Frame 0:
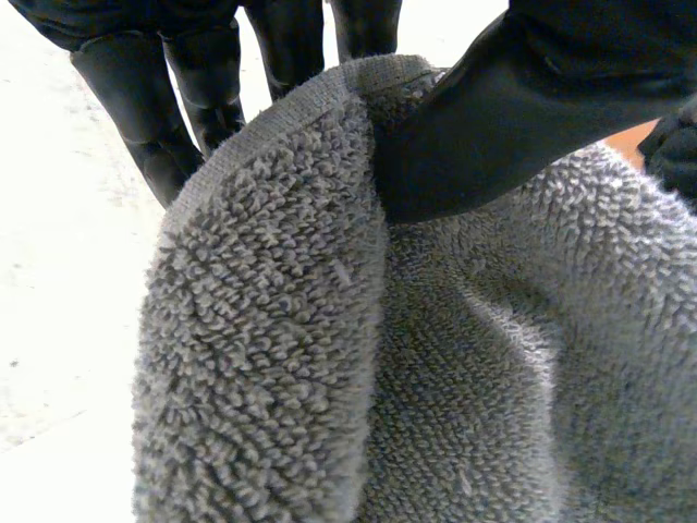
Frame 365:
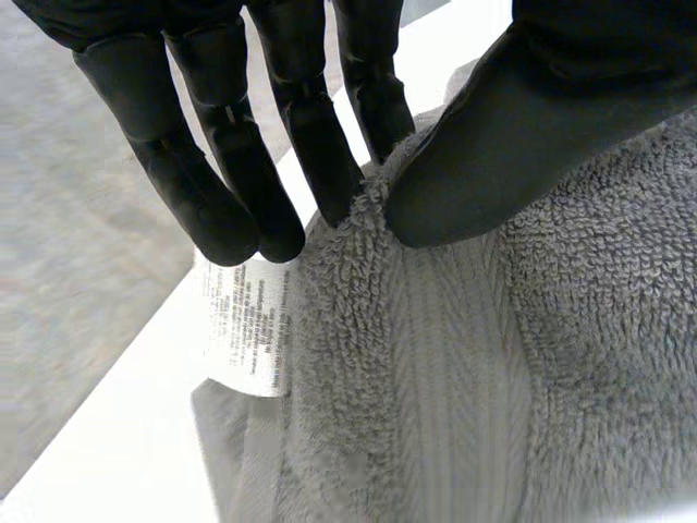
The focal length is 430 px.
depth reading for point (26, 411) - 47.8cm
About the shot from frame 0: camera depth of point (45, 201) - 54.2cm
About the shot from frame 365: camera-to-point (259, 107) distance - 69.4cm
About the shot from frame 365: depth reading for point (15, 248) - 47.5cm
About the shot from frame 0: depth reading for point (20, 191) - 52.8cm
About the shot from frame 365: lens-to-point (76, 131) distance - 51.8cm
